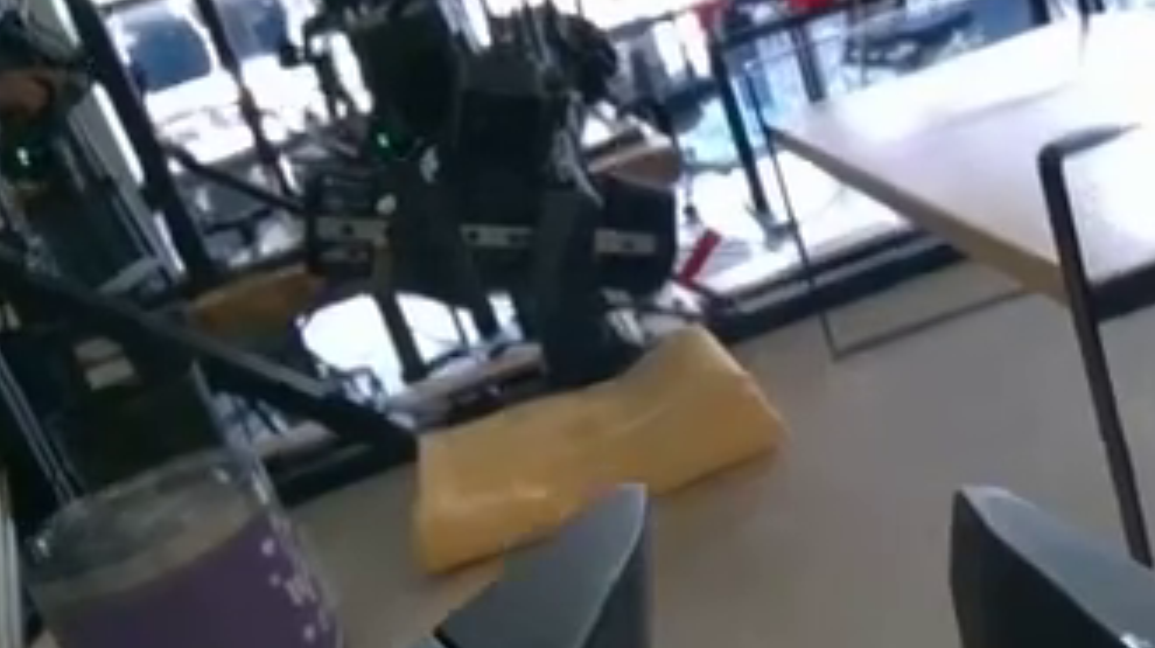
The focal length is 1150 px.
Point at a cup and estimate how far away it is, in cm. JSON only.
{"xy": [173, 576], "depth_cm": 44.2}
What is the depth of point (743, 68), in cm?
467.5
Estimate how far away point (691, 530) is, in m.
0.54
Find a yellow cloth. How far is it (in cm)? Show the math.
Position in the image: (670, 425)
Edge pixels: (419, 510), (752, 381)
Size in the image = sqrt((752 - 419)**2 + (510 - 381)**2) = 357 px
Real size ~ 18.6 cm
Depth = focal length * real size / size in the image = 1150 * 18.6 / 357 = 59.9 cm
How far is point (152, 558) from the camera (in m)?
0.44
